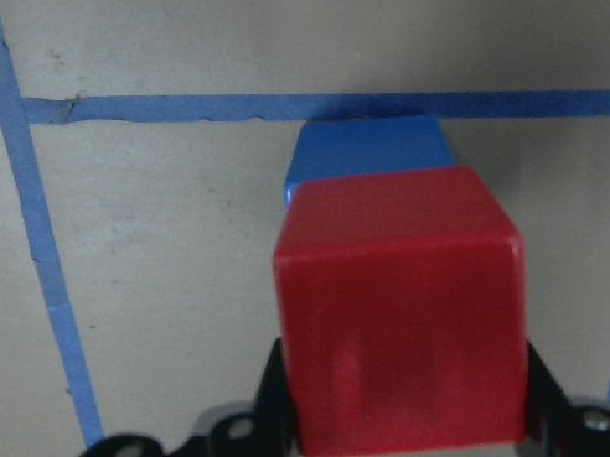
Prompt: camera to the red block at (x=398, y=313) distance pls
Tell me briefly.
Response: 0.12 m.

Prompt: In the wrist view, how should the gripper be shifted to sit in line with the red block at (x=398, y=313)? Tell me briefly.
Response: The offset is 0.00 m to the left and 0.03 m up.

